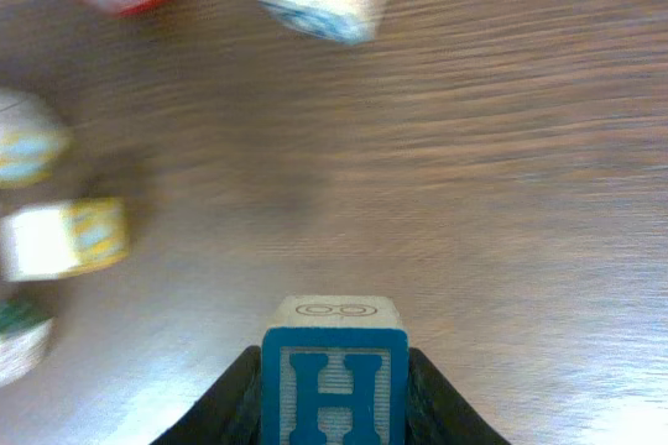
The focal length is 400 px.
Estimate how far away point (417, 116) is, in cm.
15.4
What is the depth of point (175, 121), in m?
0.183
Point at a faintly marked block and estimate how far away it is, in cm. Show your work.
Position in the image: (337, 350)
Edges: (262, 370), (407, 370)
Apparent size = 407 − 262 = 145 px
Actual size ≈ 2.7 cm
Distance from the camera = focal length × actual size ÷ apparent size = 400 × 2.7 ÷ 145 = 7.4 cm
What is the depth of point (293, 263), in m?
0.175
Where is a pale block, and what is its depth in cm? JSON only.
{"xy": [6, 137], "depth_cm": 18.5}
